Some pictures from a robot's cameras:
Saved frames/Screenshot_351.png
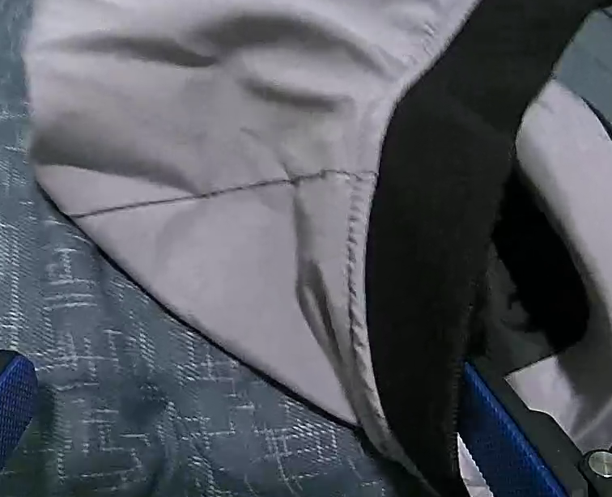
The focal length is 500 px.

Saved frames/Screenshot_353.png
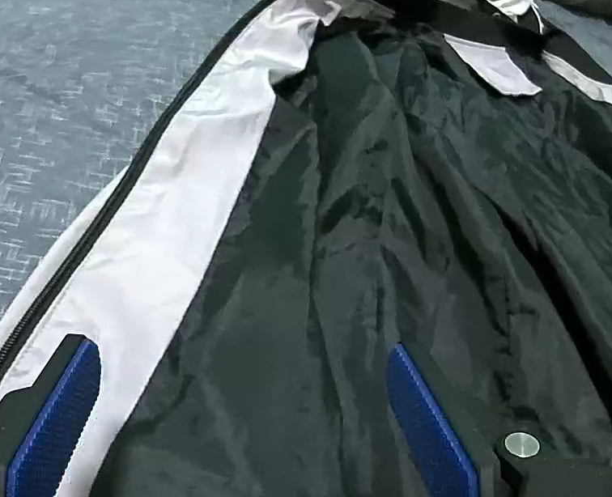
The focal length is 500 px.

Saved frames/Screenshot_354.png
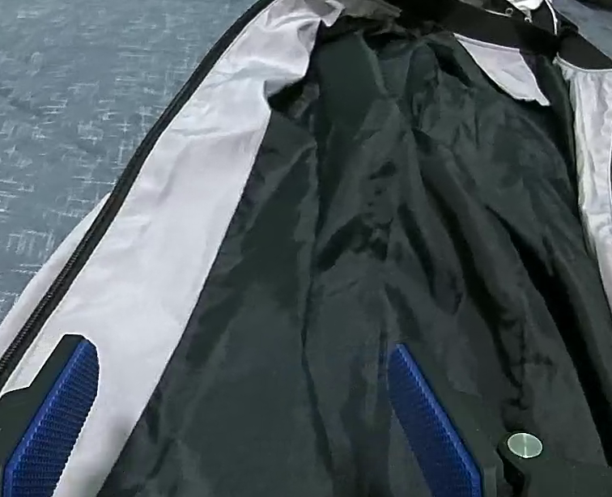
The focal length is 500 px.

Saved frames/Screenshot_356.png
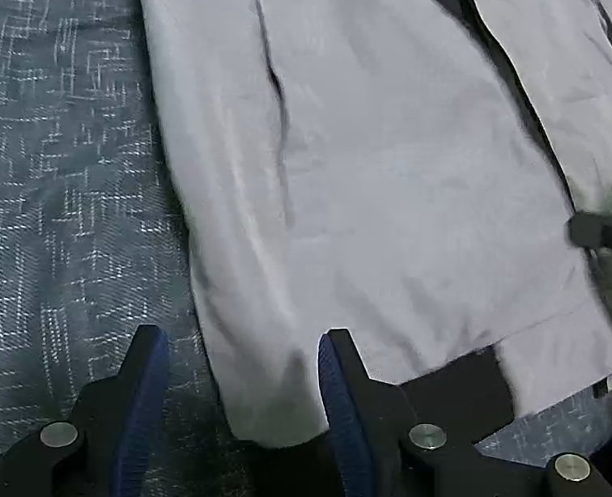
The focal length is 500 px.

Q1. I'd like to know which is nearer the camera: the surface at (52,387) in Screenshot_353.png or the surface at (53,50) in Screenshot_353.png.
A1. the surface at (52,387) in Screenshot_353.png

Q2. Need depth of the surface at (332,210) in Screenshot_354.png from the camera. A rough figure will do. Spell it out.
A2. twenty-three centimetres

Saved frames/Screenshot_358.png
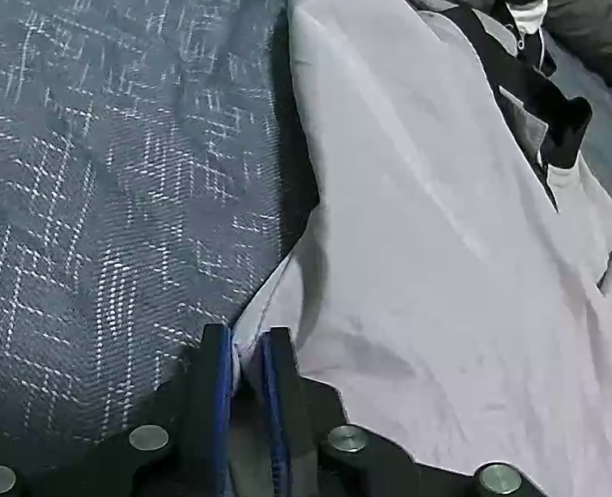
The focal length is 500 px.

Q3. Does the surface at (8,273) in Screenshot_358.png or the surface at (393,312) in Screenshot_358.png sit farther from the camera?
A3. the surface at (393,312) in Screenshot_358.png

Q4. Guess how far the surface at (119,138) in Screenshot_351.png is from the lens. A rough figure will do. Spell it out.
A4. fifteen centimetres

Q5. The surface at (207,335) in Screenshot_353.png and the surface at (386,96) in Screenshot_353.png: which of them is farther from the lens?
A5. the surface at (386,96) in Screenshot_353.png

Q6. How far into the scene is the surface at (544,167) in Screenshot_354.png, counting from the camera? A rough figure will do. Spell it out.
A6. thirty-six centimetres

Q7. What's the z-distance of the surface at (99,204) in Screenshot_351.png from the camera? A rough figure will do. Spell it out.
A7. fifteen centimetres

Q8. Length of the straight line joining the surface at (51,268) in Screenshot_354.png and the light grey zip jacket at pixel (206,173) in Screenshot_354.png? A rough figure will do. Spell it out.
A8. nine centimetres

